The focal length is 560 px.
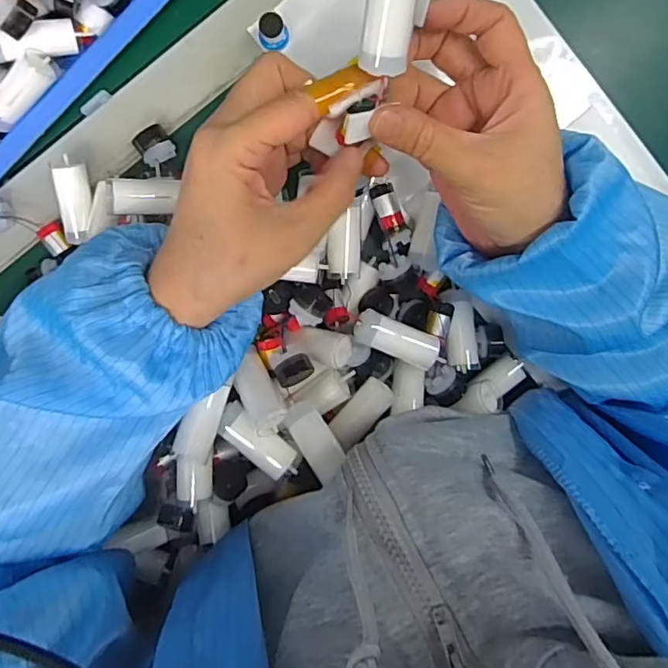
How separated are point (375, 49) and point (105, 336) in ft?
0.561

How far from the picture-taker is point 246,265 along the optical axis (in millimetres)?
242

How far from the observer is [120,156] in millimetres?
353

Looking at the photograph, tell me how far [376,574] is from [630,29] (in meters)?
0.354

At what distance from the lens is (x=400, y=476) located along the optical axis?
275 mm

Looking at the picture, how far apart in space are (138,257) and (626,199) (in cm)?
24.2

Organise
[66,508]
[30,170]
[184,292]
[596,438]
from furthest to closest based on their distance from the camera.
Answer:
[30,170] > [596,438] > [66,508] > [184,292]

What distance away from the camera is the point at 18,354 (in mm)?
277

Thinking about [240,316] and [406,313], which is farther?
[406,313]

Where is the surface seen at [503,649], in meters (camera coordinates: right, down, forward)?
(0.069, 0.126, 0.250)

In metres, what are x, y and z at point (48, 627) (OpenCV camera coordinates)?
(-0.129, 0.130, 0.275)

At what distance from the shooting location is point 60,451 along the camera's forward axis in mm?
279

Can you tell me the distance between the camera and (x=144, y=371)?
254mm

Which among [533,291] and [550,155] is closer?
[550,155]

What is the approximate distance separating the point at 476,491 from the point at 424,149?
15.9 centimetres

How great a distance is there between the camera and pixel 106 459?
282 mm

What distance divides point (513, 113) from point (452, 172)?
0.040 m

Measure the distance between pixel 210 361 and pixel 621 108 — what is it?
0.999 feet

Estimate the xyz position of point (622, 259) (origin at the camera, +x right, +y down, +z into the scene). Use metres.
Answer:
(0.146, -0.039, 0.284)

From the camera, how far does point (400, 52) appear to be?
223mm

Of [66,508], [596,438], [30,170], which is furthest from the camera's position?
[30,170]

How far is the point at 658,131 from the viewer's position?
359 mm

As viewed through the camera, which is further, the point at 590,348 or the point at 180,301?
the point at 590,348
